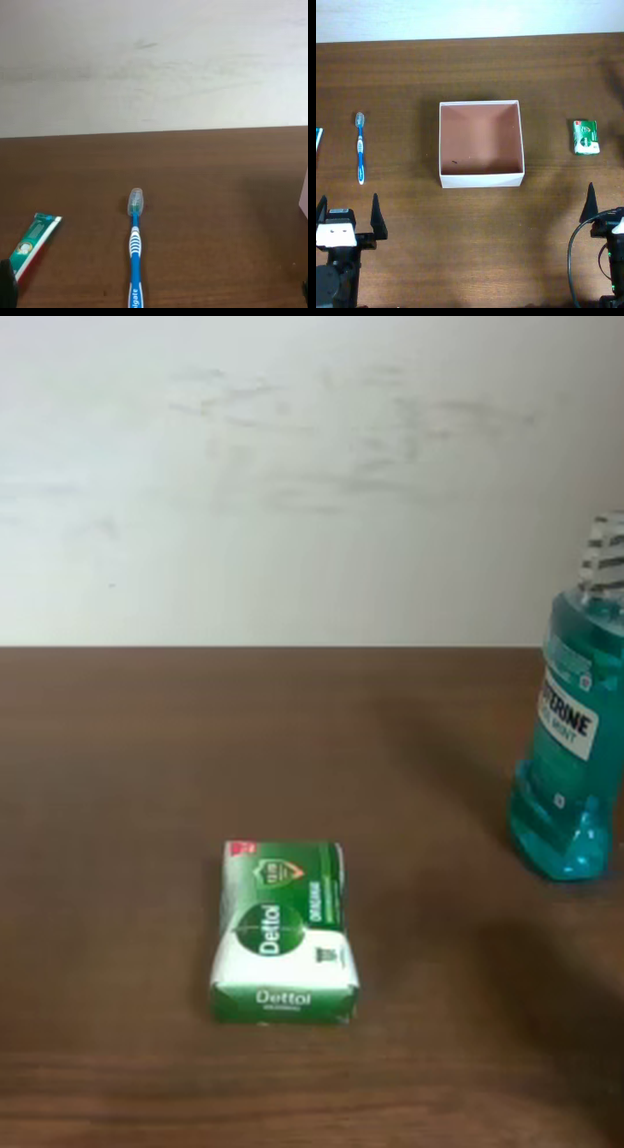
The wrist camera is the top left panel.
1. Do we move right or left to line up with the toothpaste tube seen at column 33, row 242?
left
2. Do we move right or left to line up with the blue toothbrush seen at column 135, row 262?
left
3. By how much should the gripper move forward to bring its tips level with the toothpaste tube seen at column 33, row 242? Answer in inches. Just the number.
7.6
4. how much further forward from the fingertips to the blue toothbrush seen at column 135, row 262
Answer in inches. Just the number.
6.5
